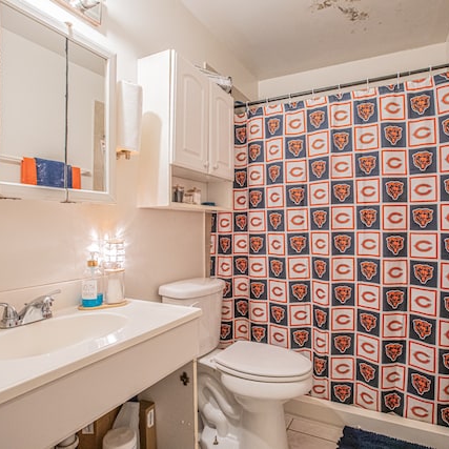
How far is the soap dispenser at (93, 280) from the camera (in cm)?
122.8
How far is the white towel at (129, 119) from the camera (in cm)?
131.5
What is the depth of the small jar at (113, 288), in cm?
129.2
